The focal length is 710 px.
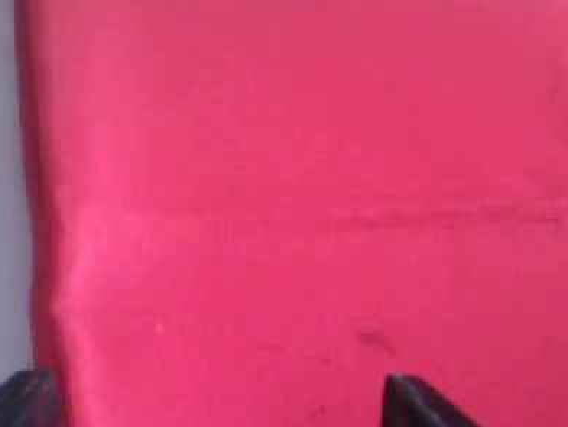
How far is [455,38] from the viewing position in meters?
0.276

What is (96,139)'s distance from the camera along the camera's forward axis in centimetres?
19.8

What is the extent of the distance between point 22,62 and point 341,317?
11.8 cm

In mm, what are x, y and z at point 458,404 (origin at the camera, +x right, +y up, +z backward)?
(51, -56, -214)

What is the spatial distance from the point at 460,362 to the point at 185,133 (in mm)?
107

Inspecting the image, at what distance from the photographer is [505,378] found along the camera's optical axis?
0.225 meters

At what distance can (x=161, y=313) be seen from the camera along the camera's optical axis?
186mm

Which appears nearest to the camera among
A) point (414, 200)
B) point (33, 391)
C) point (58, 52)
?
point (33, 391)

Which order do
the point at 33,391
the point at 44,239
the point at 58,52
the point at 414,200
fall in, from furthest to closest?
the point at 414,200, the point at 58,52, the point at 44,239, the point at 33,391

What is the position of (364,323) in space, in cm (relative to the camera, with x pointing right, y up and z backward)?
(2.4, -3.2, -21.1)

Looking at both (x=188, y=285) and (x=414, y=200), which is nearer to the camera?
(x=188, y=285)

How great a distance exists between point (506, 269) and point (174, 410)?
0.404ft

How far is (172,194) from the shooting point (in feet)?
0.661

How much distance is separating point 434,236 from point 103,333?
0.369 ft

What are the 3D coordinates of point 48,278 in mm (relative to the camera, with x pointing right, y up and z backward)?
(-61, -17, -179)

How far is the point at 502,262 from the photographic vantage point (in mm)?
242

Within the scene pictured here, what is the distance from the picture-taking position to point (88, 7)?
216 mm

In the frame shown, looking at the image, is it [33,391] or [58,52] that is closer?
[33,391]

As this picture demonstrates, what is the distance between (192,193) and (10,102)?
2.25 inches

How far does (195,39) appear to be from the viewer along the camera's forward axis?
0.226 meters

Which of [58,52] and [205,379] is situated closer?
[205,379]

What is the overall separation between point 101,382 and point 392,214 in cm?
10.7

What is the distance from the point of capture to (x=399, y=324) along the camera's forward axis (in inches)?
8.51
